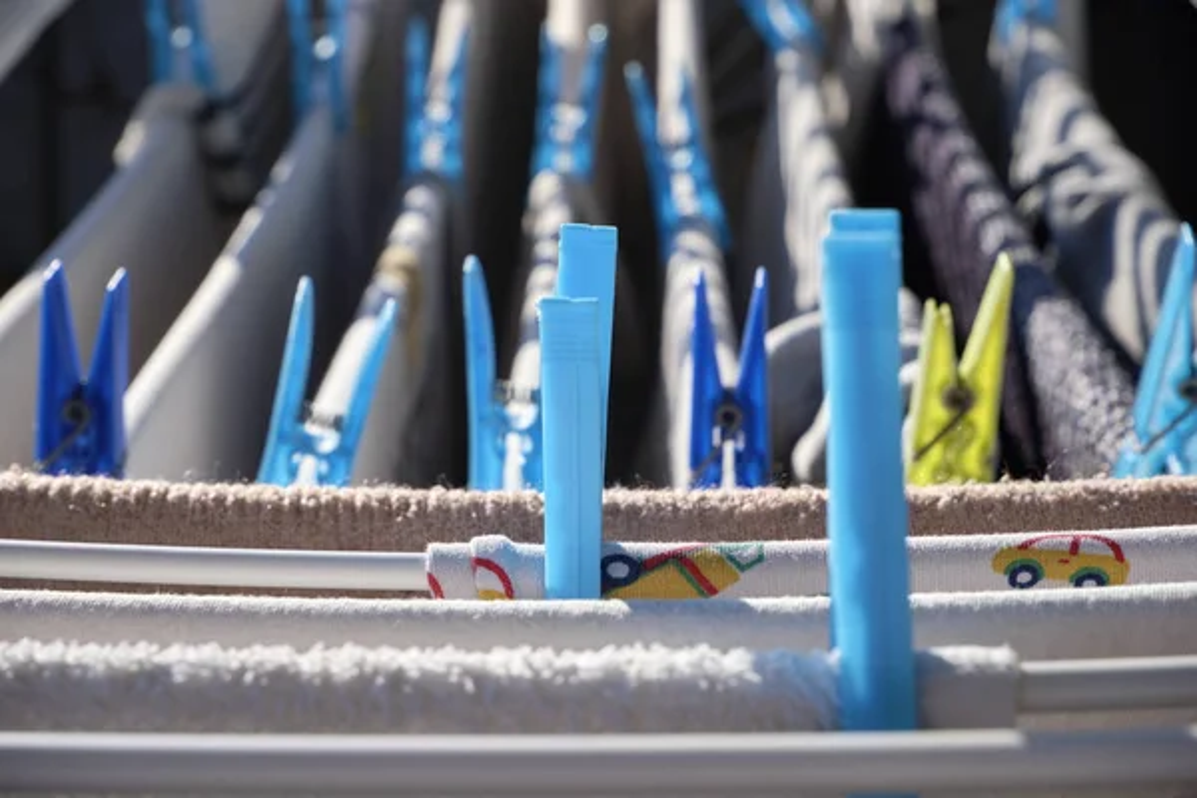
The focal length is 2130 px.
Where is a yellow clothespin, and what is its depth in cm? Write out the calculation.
Position in the image: (960, 392)
Edges: (938, 483), (1000, 256)
Size in the image = √((1000 - 938)² + (483 - 256)²) = 235 px
True size ≈ 5.1 cm
Depth = focal length × true size / size in the image = 2130 × 5.1 / 235 = 46.2 cm
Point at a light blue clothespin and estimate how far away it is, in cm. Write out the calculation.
Position in the image: (866, 475)
Edges: (854, 212), (878, 727)
Size in the image = √((878 - 854)² + (727 - 212)²) = 516 px
True size ≈ 6.8 cm
Depth = focal length × true size / size in the image = 2130 × 6.8 / 516 = 28.1 cm
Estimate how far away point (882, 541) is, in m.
0.282
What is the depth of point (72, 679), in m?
0.285
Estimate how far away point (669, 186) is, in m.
0.682
